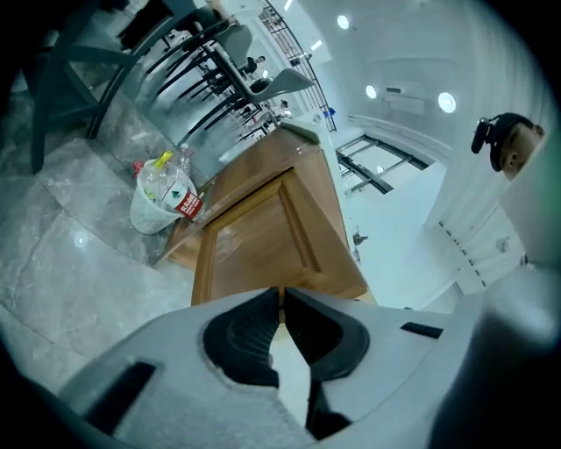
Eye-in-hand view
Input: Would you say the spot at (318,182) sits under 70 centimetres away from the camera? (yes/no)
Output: Yes
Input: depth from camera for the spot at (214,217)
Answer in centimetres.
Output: Approximately 31 centimetres
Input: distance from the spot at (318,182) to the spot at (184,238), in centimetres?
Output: Approximately 41 centimetres
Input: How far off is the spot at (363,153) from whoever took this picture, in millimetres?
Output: Approximately 4228 millimetres
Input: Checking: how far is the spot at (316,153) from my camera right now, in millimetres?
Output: Approximately 255 millimetres
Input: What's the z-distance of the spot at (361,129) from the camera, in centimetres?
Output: Approximately 462 centimetres
